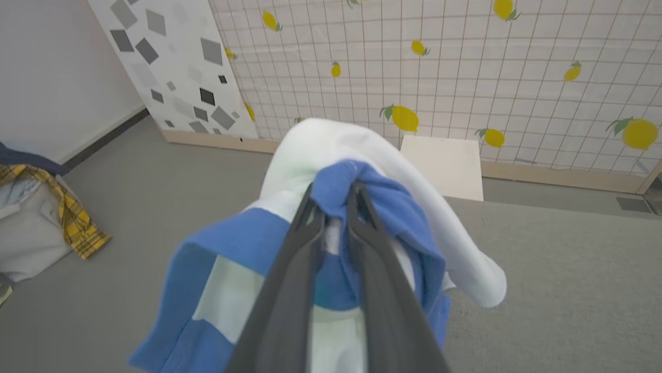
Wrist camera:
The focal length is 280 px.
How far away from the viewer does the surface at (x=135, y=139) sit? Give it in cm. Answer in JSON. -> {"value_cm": 139}
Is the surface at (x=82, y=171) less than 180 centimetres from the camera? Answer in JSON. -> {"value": true}
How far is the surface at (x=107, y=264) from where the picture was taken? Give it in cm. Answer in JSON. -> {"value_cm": 84}
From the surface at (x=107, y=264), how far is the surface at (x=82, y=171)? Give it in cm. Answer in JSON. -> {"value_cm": 70}
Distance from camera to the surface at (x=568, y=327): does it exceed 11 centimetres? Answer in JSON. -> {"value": true}
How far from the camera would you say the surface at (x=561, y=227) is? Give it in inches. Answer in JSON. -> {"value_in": 13}
